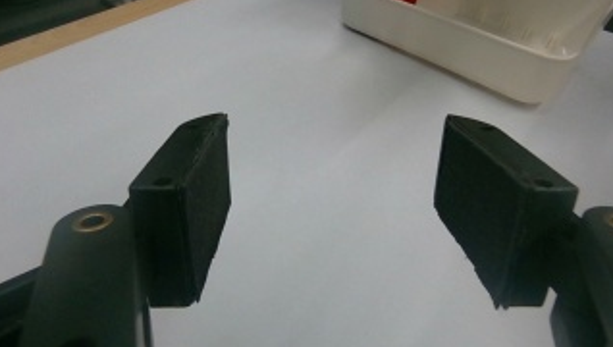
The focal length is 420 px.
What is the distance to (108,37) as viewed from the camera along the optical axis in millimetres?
384

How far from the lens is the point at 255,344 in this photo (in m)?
0.202

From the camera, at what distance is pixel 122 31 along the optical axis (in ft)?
1.289

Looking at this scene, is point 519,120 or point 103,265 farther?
point 519,120

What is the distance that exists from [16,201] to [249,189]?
13.8 centimetres

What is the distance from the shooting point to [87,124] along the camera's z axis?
11.82 inches

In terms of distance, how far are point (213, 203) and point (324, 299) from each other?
0.145 meters

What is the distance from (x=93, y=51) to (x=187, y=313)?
10.62 inches

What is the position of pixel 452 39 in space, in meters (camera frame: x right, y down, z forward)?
(0.124, -0.114, 0.353)

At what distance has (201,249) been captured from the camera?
85 mm

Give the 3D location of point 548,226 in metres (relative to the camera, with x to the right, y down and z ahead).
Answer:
(0.045, 0.010, 0.077)

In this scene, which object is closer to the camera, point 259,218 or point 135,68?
point 259,218

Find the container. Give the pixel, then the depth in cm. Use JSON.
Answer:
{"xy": [479, 41], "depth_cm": 33.9}

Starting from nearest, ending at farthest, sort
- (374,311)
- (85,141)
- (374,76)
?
(374,311)
(85,141)
(374,76)

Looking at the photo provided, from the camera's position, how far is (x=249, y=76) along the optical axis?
0.357 m

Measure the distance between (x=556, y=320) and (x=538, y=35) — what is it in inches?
16.87

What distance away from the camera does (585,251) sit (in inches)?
2.75

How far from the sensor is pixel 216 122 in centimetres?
10.1
